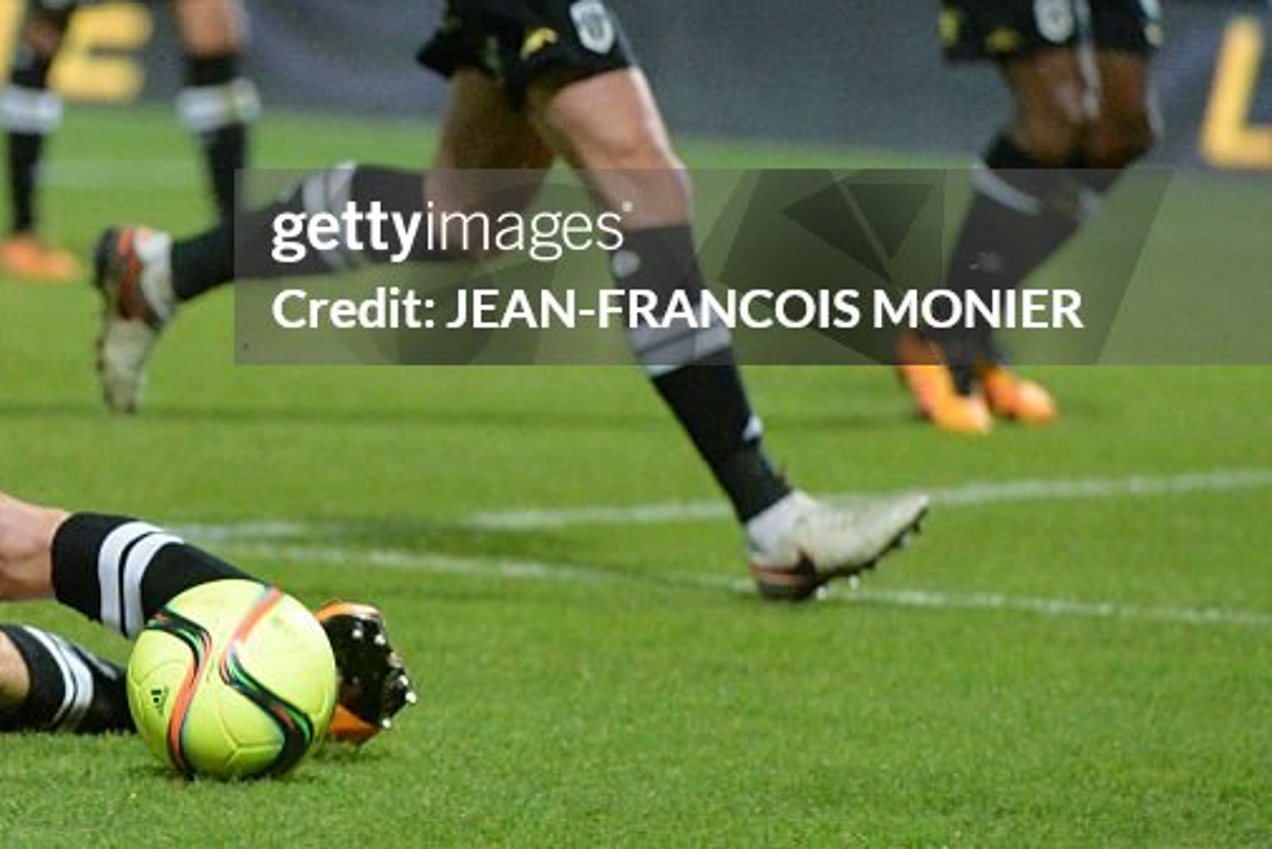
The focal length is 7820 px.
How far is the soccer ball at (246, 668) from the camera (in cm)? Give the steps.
Edges: (126, 680), (339, 680)
Real size ≈ 29.0 cm
Size in pixels = 339 - 126 = 213 px
Depth = focal length × real size / size in pixels = 7820 × 29.0 / 213 = 1064.7 cm
